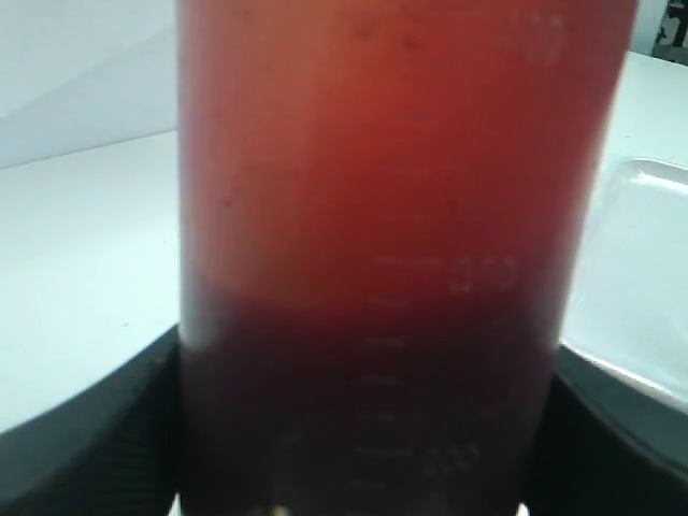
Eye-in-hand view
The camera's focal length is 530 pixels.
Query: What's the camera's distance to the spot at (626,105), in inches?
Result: 22.5
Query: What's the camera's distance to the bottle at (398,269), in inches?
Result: 2.5
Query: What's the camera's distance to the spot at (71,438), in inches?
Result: 2.7
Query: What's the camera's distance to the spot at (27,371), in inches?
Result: 9.5
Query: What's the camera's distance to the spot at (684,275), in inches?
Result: 12.7
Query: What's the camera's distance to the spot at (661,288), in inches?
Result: 12.3
